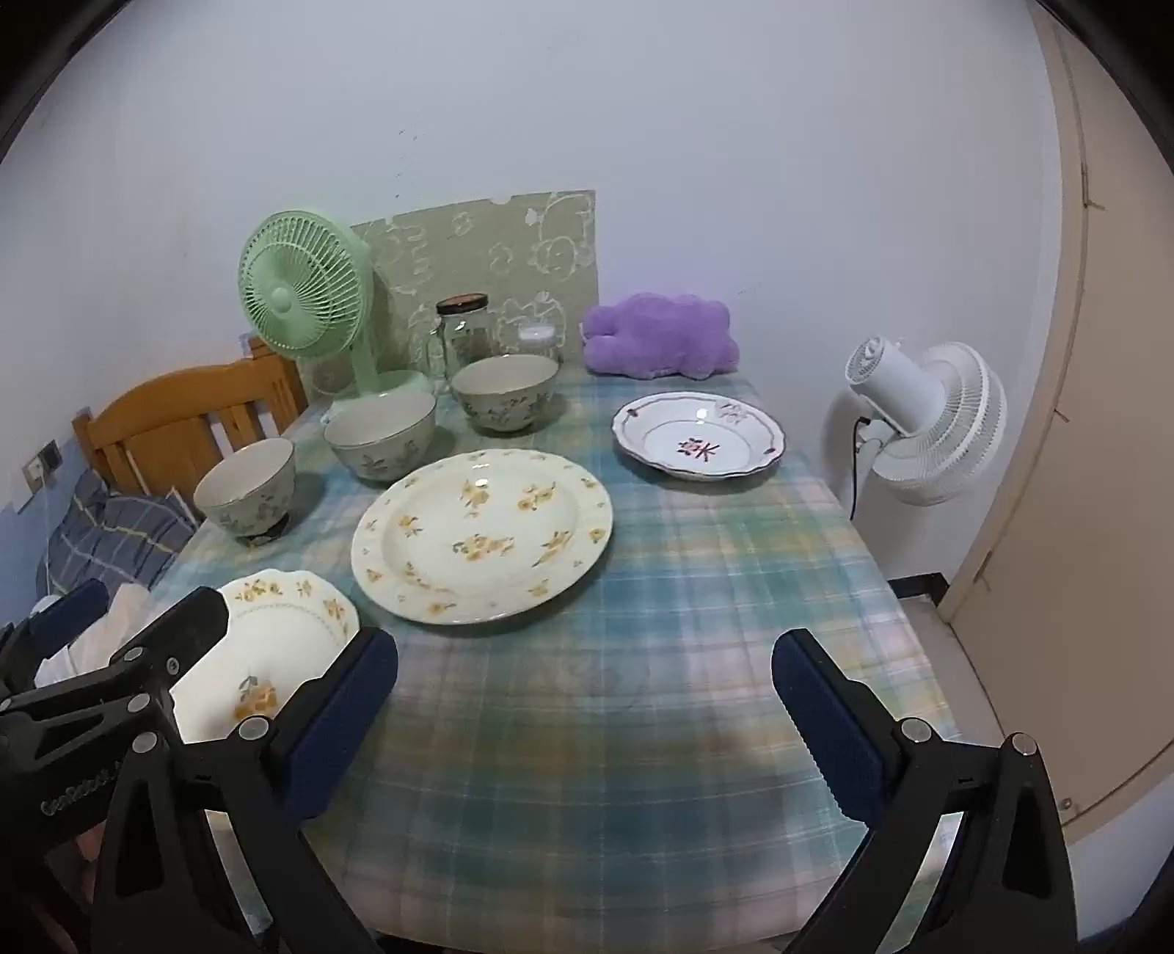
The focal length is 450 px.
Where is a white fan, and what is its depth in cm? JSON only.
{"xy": [935, 435], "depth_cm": 52.1}
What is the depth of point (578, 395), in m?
0.597
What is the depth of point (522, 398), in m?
0.462
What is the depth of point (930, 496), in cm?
53.4
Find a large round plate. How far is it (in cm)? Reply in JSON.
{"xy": [483, 534], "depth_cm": 36.8}
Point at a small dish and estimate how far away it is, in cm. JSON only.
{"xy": [690, 435], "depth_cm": 48.2}
